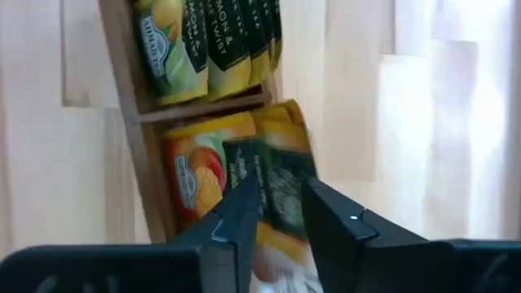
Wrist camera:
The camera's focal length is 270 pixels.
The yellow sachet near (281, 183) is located 4 millimetres from the end effector's fingertips.
